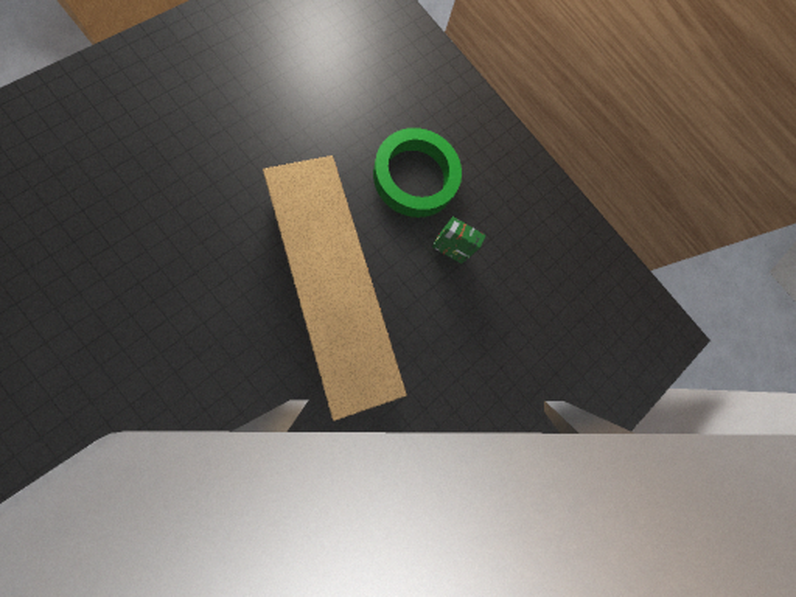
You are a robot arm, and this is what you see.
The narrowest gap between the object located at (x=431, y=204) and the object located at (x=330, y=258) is 0.050m.
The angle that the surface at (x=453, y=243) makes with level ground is 89 deg.
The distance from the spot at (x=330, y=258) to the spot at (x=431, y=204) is 0.150m.
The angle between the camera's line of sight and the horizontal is 75 deg.
